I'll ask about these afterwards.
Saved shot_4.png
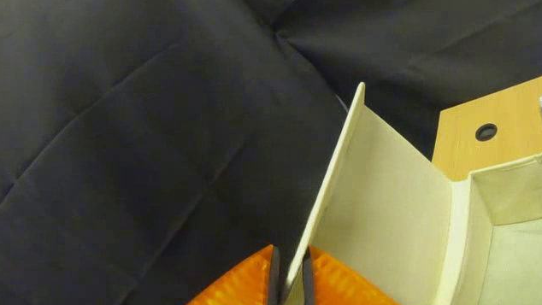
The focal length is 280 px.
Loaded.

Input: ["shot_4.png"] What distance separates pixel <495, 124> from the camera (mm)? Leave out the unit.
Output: 497
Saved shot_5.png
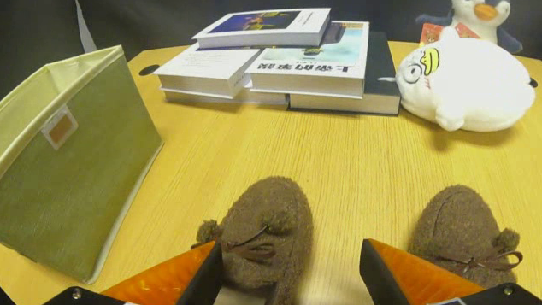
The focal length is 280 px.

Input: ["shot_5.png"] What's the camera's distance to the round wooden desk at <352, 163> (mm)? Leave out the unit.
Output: 306
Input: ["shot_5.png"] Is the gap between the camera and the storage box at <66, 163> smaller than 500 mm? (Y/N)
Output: Y
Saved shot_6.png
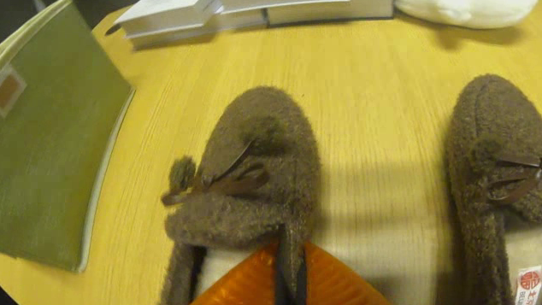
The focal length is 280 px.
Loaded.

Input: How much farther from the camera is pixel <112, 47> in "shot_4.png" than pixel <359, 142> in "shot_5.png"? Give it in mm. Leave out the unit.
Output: 233
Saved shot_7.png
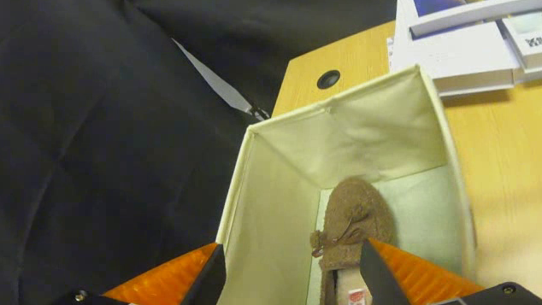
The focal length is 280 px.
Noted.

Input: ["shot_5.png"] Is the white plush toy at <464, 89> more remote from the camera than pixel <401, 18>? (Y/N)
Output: N
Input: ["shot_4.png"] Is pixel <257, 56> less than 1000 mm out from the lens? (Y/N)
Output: Y
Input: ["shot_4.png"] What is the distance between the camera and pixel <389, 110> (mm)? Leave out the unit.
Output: 853
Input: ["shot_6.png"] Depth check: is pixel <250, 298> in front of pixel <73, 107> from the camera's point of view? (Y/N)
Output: Y
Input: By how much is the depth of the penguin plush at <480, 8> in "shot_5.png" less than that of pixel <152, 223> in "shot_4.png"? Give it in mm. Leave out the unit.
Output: 281
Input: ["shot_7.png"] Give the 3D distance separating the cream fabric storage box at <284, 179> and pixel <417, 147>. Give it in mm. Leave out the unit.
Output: 157
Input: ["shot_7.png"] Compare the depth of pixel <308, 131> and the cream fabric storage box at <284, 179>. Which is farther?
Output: cream fabric storage box at <284, 179>
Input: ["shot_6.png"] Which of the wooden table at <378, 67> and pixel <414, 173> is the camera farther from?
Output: wooden table at <378, 67>
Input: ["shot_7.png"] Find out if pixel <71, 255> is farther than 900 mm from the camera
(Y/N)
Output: N
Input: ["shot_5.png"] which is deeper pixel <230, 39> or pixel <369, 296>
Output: pixel <230, 39>
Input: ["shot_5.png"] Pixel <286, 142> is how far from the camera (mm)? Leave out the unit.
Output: 351
